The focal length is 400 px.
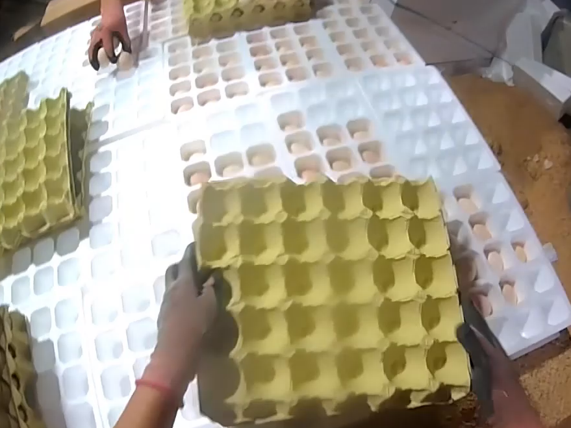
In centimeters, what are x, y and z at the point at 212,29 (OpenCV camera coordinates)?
(-18.5, -44.5, 87.6)

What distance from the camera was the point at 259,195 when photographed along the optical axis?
1.584 feet

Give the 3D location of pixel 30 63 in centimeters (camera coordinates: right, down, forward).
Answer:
(-77.5, -47.7, 96.1)

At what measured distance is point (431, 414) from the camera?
48.7 cm

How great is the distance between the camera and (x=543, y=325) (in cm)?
50.8

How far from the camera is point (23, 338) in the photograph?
51.8 cm

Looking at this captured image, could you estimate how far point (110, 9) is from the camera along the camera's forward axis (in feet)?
2.641

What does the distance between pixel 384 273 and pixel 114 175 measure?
0.513 metres

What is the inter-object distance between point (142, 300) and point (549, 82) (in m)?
1.677

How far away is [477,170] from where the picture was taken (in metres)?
0.639

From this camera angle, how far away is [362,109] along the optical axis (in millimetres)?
735

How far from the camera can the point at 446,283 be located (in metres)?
0.425

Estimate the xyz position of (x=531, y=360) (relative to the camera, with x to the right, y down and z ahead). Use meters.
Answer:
(0.403, 0.232, 0.534)

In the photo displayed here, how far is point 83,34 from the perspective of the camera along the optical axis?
3.255ft

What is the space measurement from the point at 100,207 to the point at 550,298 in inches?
30.18
